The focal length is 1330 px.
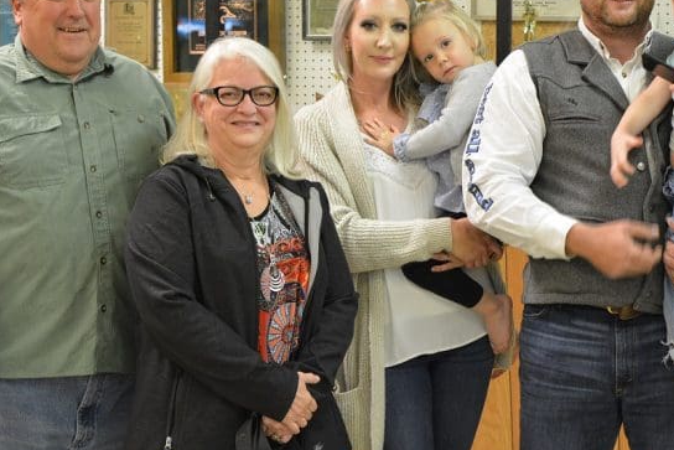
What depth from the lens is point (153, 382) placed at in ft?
8.56

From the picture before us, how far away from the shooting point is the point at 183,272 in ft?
8.45

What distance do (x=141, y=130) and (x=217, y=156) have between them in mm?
226

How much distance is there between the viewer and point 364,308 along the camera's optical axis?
2995mm

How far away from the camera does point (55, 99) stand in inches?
109

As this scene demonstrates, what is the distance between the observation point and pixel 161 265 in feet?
8.40

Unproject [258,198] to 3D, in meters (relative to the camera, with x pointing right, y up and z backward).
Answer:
(-0.16, 0.05, -2.71)

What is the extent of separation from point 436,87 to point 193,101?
0.64 meters

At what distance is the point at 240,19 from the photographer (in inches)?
171

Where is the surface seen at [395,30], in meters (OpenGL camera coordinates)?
(0.13, 0.44, -3.00)

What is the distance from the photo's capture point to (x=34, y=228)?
107 inches

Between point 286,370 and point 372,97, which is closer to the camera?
point 286,370

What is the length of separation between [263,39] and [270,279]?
72.2 inches

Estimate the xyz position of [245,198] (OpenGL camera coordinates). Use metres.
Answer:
(-0.19, 0.05, -2.70)

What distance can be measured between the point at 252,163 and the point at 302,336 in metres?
0.37

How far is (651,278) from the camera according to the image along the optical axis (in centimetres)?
271

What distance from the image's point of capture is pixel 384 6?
2.99 metres

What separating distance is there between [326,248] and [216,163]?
288 mm

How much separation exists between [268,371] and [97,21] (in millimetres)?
848
